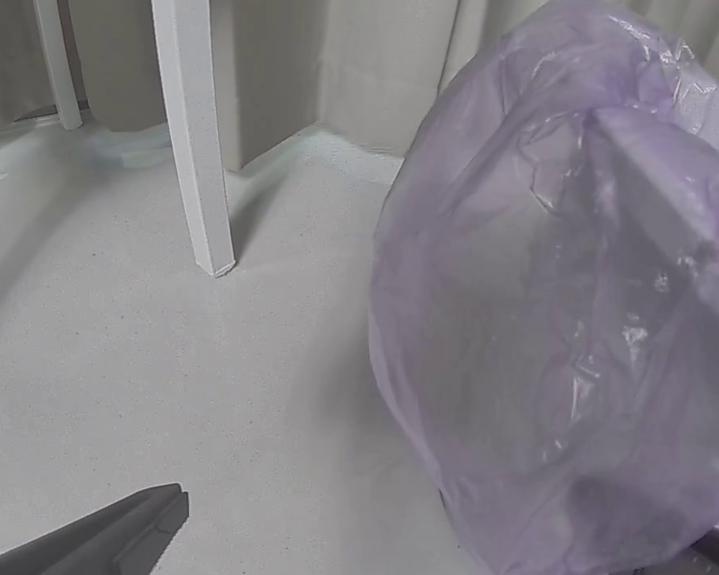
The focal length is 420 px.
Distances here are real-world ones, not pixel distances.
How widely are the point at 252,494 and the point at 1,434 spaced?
188 millimetres

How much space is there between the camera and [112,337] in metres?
0.30

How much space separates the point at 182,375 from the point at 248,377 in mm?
48

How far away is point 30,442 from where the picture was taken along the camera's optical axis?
232mm

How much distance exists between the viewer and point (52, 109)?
48.7 cm

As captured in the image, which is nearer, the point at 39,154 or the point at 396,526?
the point at 396,526

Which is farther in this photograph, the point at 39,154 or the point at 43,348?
the point at 39,154

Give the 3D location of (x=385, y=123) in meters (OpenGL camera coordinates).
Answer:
(0.030, 0.193, -0.471)

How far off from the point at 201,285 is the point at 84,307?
0.10 meters

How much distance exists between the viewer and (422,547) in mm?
231

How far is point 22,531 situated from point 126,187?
0.35 m

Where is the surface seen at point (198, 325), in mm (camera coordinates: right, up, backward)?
(-128, -30, -320)

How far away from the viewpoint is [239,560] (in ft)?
0.69

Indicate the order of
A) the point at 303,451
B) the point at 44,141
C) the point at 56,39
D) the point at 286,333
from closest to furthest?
the point at 303,451
the point at 286,333
the point at 56,39
the point at 44,141

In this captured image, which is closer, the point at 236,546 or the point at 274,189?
the point at 236,546

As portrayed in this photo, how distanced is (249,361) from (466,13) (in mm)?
464

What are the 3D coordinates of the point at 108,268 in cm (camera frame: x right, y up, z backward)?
(-22.7, 1.7, -34.5)

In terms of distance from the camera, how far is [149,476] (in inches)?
9.33

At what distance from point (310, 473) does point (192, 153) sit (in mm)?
225

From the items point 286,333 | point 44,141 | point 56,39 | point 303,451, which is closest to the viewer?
point 303,451

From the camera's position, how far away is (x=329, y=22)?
41.9 centimetres

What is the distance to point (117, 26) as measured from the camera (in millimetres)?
365

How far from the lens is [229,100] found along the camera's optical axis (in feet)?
1.22
